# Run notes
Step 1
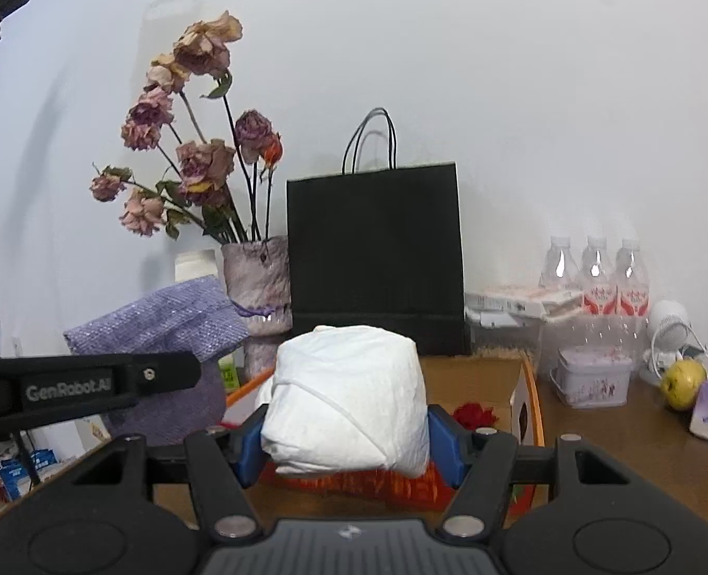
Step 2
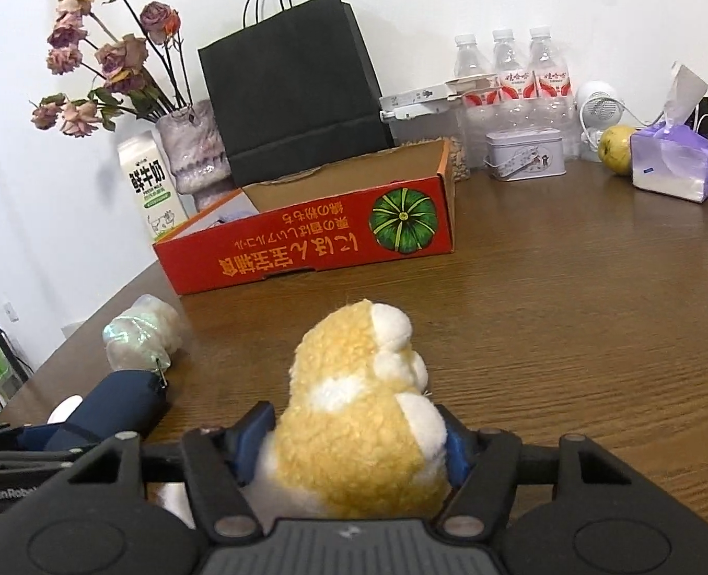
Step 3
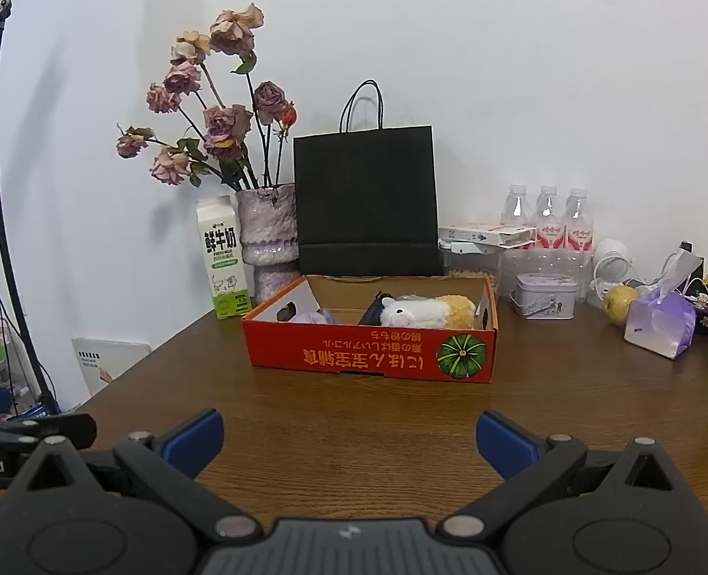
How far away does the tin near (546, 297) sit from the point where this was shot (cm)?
approximately 61.5 cm

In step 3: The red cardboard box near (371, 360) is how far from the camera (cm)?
approximately 47.6 cm

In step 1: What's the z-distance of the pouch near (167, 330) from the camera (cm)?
approximately 17.5 cm

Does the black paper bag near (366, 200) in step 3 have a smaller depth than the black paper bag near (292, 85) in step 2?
no

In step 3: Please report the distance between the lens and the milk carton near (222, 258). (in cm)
approximately 71.8 cm

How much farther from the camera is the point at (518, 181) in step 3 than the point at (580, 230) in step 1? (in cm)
15.3 cm

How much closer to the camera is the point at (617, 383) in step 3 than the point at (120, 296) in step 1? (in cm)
46.2 cm

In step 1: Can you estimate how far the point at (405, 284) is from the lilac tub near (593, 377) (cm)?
approximately 29.5 cm

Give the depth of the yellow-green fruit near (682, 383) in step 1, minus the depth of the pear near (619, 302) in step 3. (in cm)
-17.5 cm

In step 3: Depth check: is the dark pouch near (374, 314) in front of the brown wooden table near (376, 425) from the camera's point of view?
no

